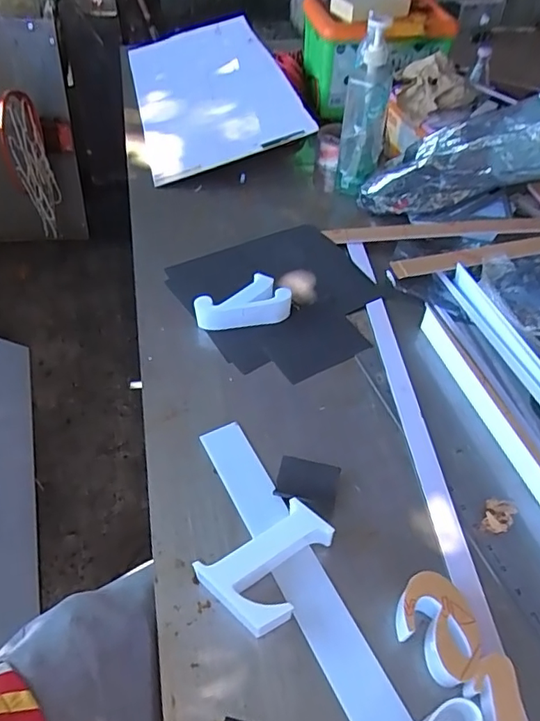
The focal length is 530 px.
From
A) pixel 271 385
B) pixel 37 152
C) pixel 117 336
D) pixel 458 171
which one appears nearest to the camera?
pixel 271 385

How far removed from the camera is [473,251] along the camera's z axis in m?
0.863

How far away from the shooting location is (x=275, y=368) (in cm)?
74.0

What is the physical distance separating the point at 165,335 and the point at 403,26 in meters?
0.803

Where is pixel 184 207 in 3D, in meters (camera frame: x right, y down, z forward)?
(-0.159, -0.284, 1.002)

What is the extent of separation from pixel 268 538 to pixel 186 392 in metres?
0.259

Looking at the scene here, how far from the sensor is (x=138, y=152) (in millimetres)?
1122

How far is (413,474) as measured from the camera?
2.026 feet

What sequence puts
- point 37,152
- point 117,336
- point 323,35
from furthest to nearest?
point 37,152 → point 117,336 → point 323,35

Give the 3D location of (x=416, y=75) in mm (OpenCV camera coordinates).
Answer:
(268, -521, 988)

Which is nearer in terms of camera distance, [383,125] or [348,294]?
[348,294]

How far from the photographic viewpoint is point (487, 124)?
0.911 m

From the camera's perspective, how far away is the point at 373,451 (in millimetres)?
641

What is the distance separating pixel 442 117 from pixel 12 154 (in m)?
1.499

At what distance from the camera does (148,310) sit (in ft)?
2.697

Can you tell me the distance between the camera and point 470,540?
1.893 feet

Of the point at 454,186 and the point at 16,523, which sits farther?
the point at 16,523

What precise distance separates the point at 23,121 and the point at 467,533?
212.9cm

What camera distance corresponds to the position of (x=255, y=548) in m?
0.532

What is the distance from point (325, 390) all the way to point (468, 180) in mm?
494

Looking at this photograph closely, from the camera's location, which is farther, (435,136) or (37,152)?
(37,152)

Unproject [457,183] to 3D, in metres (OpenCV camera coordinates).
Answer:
(0.328, -0.309, 0.934)

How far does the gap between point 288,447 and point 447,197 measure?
1.918ft
